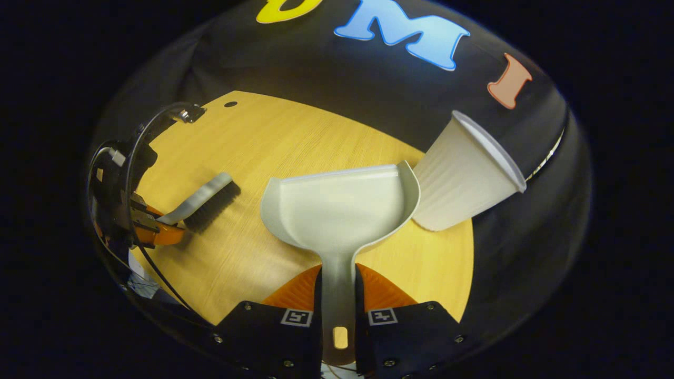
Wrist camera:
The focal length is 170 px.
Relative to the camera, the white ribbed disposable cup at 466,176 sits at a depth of one hundred sixty-eight millimetres.
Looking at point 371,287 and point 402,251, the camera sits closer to point 371,287.
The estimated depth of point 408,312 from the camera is sixty-three millimetres.
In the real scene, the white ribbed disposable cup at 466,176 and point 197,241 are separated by three hundred seventy-six millimetres, point to point.
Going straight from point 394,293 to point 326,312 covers forty-six millimetres.
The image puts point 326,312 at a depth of ninety-three millimetres.
